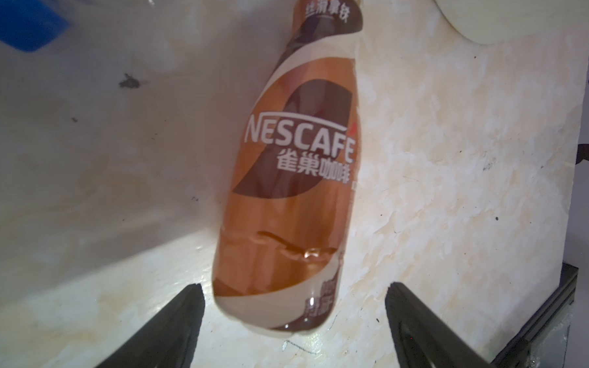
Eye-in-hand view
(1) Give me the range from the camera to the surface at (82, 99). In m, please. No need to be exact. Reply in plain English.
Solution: The camera sees the surface at (82, 99) at a depth of 0.09 m.
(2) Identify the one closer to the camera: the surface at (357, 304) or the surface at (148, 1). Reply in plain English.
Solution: Weighing the surface at (357, 304) against the surface at (148, 1) for camera distance, the nearer is the surface at (148, 1).
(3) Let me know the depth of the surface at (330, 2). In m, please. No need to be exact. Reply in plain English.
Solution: The photo places the surface at (330, 2) at a depth of 0.09 m.
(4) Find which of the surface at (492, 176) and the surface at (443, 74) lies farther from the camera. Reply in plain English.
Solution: Of the surface at (492, 176) and the surface at (443, 74), the camera is farther from the surface at (492, 176).
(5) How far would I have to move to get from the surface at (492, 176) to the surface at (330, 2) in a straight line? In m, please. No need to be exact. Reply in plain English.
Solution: The estimated distance from the surface at (330, 2) to the surface at (492, 176) is 0.27 m.
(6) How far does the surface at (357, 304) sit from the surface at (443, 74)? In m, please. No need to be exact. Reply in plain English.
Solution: A string stretched from the surface at (443, 74) to the surface at (357, 304) would measure 0.20 m.
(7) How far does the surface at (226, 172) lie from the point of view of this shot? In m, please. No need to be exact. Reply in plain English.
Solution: Seen from the camera, the surface at (226, 172) lies at a depth of 0.12 m.
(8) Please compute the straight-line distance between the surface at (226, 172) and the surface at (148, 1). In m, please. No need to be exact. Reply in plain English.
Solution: The real-world distance between the surface at (226, 172) and the surface at (148, 1) is approximately 0.08 m.
